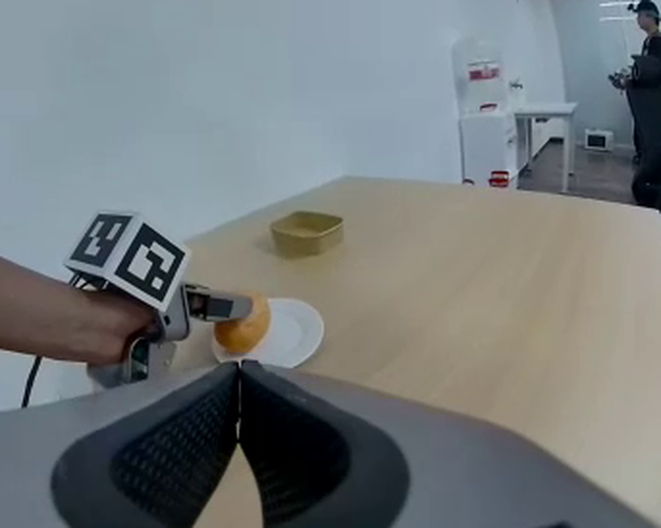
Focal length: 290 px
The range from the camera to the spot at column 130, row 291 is 19 centimetres.
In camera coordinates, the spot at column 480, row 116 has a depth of 162 centimetres.
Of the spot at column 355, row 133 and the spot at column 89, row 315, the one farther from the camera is the spot at column 355, row 133.
